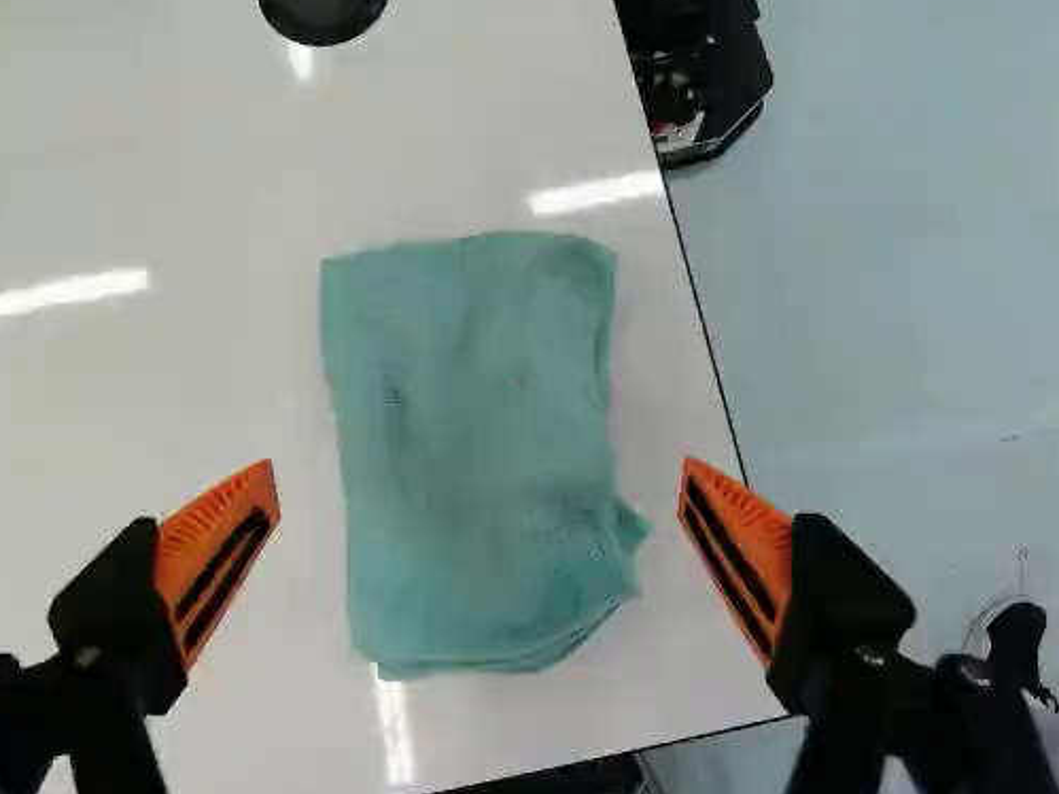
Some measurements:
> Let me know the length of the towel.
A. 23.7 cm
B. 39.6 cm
A. 23.7 cm
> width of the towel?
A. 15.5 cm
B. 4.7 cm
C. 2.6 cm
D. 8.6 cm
A. 15.5 cm
